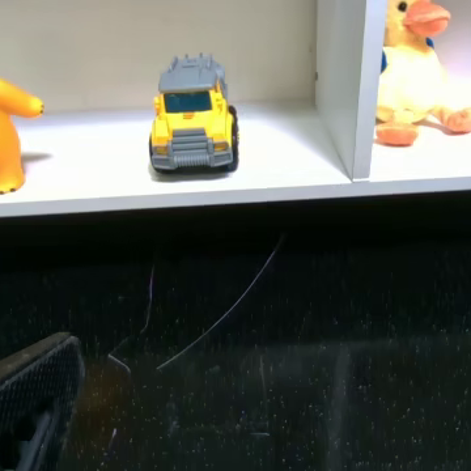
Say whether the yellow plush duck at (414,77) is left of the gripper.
No

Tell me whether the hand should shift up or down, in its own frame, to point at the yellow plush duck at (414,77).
Up

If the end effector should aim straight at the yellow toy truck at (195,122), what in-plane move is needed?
Left 5.6 cm / up 1.5 cm

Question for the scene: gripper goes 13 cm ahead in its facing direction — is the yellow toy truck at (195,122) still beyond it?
Yes

